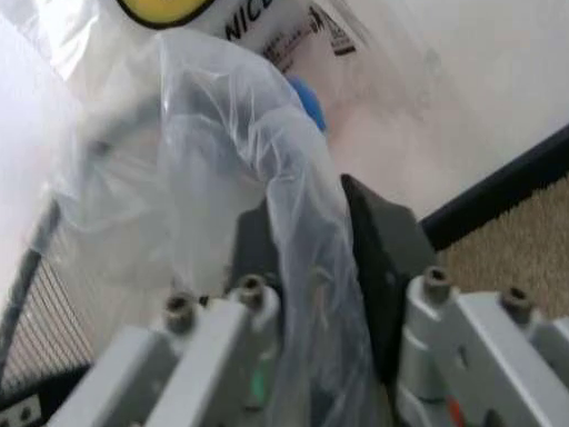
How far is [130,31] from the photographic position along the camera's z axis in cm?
30.6

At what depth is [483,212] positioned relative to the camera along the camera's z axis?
44.8cm

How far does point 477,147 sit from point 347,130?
0.150 metres

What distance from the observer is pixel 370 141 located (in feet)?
1.340

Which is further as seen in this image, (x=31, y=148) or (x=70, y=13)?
(x=31, y=148)

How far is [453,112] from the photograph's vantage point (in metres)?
0.389

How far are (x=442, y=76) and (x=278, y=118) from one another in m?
0.301

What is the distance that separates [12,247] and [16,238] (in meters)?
0.019

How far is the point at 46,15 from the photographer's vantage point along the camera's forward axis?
308mm

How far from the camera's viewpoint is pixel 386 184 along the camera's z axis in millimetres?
438

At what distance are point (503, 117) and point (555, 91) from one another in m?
0.050

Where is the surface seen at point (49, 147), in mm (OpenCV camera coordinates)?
(-284, -60, 425)

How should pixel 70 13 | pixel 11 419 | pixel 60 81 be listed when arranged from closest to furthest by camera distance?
pixel 11 419
pixel 70 13
pixel 60 81

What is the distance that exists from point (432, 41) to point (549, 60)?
120 mm

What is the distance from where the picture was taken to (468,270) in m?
0.448

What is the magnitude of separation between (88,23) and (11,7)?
74 millimetres

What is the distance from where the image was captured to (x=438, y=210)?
45.6cm

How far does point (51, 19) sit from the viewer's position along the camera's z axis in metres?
0.309

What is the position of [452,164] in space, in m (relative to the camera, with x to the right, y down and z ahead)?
(0.196, -0.043, 0.422)

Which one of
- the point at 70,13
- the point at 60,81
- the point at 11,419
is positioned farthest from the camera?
the point at 60,81

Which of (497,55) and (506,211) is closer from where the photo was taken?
(497,55)

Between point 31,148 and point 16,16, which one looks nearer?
point 16,16

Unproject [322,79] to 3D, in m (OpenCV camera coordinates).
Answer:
(0.037, -0.097, 0.347)
